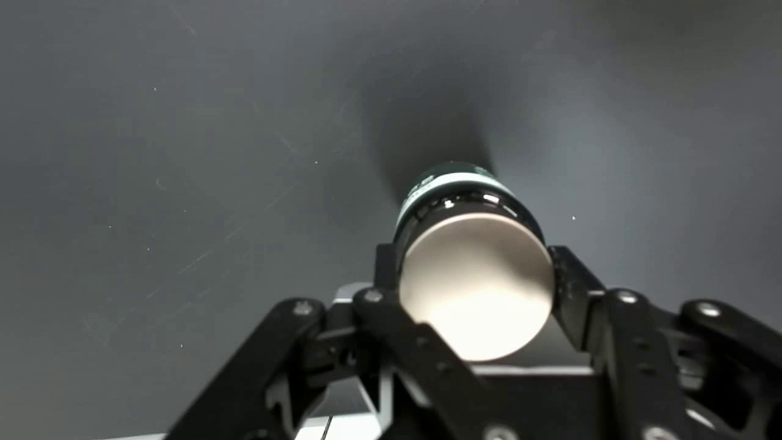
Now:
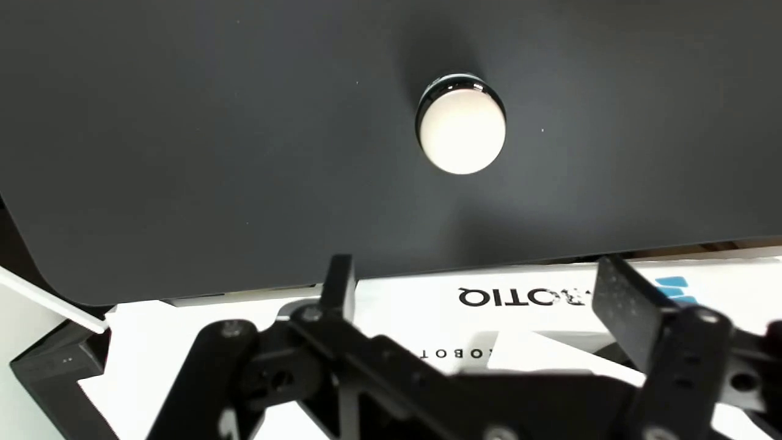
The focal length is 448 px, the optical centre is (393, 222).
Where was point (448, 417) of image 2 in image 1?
on the gripper
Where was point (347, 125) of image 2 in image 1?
[307, 219]
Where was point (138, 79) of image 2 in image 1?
[30, 168]
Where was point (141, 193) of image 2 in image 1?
[42, 311]
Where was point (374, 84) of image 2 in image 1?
[340, 165]
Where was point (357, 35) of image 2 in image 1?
[312, 103]
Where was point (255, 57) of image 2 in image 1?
[178, 135]
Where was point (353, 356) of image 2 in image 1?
on the gripper
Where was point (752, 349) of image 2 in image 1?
on the gripper
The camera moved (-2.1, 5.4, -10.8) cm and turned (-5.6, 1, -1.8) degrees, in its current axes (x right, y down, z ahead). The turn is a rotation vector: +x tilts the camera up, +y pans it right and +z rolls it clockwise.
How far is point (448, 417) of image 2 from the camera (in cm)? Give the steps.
In image 1: it moves with the camera, so can't triangulate
Estimated depth ~ 7.3 cm
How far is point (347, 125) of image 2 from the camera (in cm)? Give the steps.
In image 1: (307, 219)
Lens distortion: small
Without the rotation = (307, 219) rotated by (5.6, -1, 1.8) degrees = (299, 172)
Parallax in x = 299 - 347 = -48 px
Pixels from centre = 299 - 393 = -94 px
Depth = (focal length * move right - pixels from centre * move ahead) / parallax = (448 * (-2.1) - (-94) * (-10.8)) / (-48) = (-940.8 - 1015.2) / (-48) = -1956 / (-48) = 40.8 cm
